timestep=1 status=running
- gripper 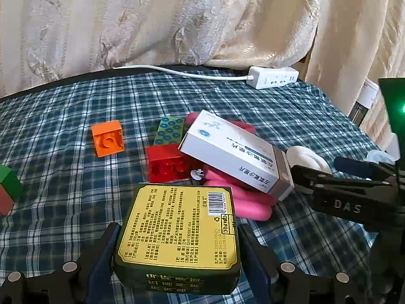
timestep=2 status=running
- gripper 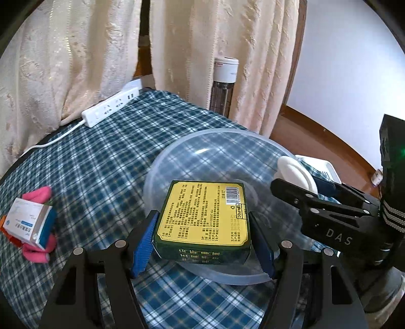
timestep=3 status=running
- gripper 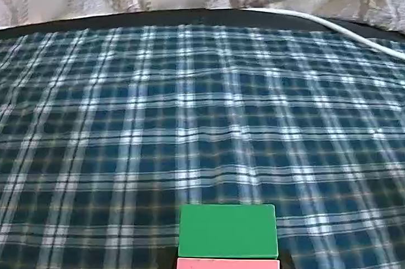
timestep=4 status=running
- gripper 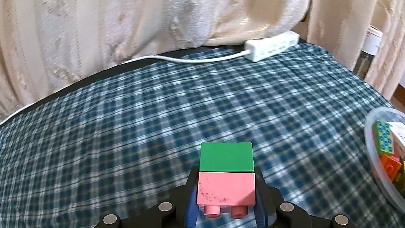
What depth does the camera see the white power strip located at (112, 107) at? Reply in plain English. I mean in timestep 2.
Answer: Around 340 mm.
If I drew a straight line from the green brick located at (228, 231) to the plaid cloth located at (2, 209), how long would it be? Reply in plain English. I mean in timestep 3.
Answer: Roughly 157 mm.
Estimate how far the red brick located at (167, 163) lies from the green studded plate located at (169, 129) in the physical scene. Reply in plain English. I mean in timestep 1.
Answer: Straight line: 67 mm.
